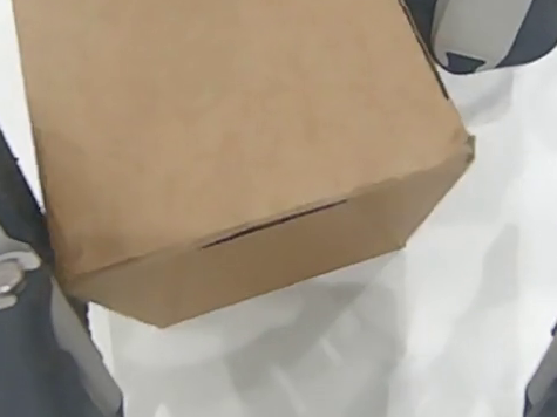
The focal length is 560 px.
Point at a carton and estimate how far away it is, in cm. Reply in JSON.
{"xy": [212, 87], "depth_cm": 11.0}
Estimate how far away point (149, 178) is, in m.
0.101
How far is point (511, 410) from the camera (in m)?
0.165
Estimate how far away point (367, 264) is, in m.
0.180
